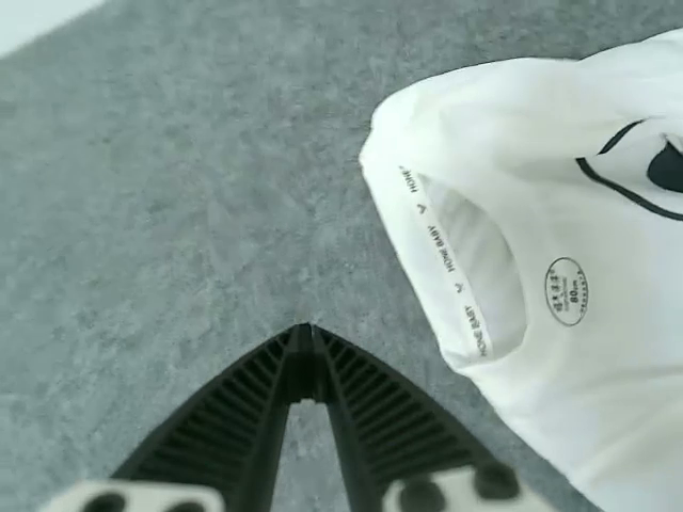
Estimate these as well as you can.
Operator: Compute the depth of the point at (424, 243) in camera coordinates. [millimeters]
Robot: 267
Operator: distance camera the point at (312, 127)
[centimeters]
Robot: 30.7
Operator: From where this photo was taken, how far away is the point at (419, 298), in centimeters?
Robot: 26.2
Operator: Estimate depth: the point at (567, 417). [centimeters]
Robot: 23.1
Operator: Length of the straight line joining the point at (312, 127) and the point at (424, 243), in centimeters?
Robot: 10.7
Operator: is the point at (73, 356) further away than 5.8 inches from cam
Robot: Yep
